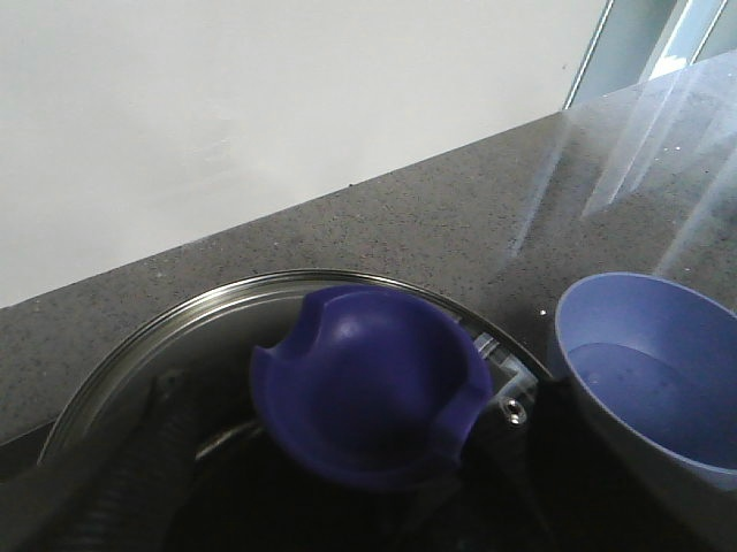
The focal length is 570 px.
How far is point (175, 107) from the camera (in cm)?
36.5
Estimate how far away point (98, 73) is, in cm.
32.0
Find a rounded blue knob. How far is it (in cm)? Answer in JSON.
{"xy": [369, 385], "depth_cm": 14.5}
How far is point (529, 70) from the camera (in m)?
0.636
